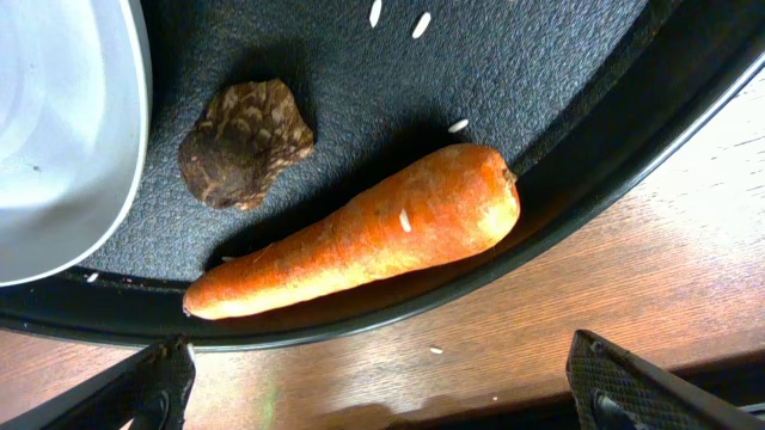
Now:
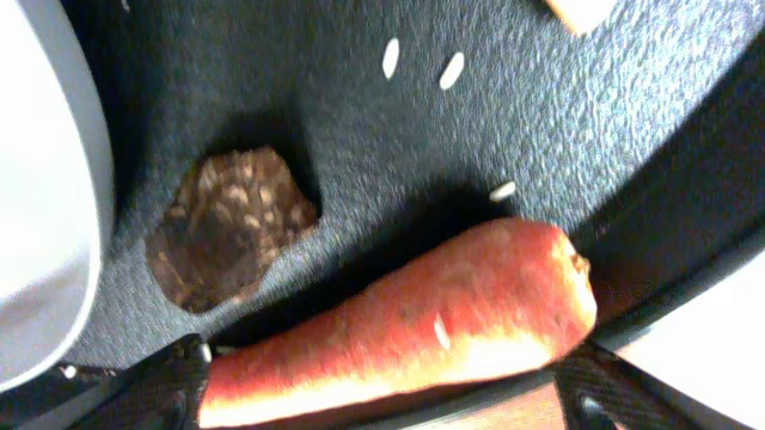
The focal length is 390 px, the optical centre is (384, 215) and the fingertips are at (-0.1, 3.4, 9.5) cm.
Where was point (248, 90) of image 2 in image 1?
[263, 32]
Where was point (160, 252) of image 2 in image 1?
[192, 154]
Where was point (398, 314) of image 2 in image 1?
[374, 212]
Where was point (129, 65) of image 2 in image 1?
[171, 3]
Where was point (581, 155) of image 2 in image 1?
[518, 100]
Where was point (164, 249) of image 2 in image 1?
[195, 150]
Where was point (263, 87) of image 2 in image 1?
[276, 31]
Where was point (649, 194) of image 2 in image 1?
[569, 134]
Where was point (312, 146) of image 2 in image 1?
[312, 81]
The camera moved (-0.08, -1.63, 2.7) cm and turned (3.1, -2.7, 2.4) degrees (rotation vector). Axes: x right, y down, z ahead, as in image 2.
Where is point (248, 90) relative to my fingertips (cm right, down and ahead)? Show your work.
In image 1: (263, 32)
Lens distortion: small
With the camera's turn undone = (263, 32) rotated by (-3.1, 2.7, -2.4) degrees = (279, 64)
Disparity in x = 279 - 248 = 31 px
Pixels from centre = 279 - 384 = -105 px
Depth = (focal length * move right - pixels from centre * move ahead) / disparity = (390 * (-0.08) - (-105) * 2.7) / 31 = (-31.2 - (-283.5)) / 31 = 252.3 / 31 = 8.1 cm
Right of the camera = (x - centre x) * depth / focal length = (248 - 384) * 8.1 / 390 = -2.8 cm
Down from the camera = (y - centre y) * depth / focal length = (90 - 215) * 8.1 / 390 = -2.6 cm
Offset = (right, down, depth) - fingertips = (-2.8, -2.6, 8.1) - (-0.1, 3.4, 9.5) = (-2.7, -6.0, -1.4) cm
Would closing now pinch that exact spot? no
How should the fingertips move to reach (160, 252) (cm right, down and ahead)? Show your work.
In image 1: (192, 154)
Lens distortion: small
With the camera's turn undone = (192, 154) rotated by (-3.1, 2.7, -2.4) degrees = (214, 184)
Disparity in y = 184 - 252 = -68 px
Pixels from centre = 184 - 215 = -31 px
Depth = (focal length * move down - pixels from centre * move ahead) / disparity = (390 * (-1.63) - (-31) * 2.7) / (-68) = (-635.7 - (-83.7)) / (-68) = -552 / (-68) = 8.1 cm
Right of the camera = (x - centre x) * depth / focal length = (160 - 384) * 8.1 / 390 = -4.7 cm
Down from the camera = (y - centre y) * depth / focal length = (252 - 215) * 8.1 / 390 = 0.8 cm
Offset = (right, down, depth) - fingertips = (-4.7, 0.8, 8.1) - (-0.1, 3.4, 9.5) = (-4.6, -2.6, -1.4) cm
Would closing now pinch that exact spot? no
